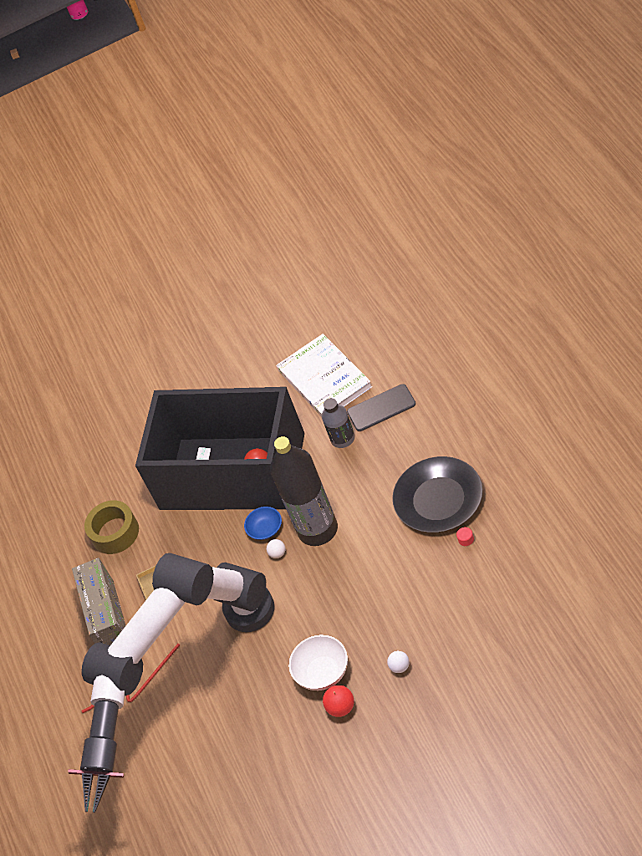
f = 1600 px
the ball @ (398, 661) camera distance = 3.09 meters
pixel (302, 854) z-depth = 2.94 meters
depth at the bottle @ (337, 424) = 3.41 meters
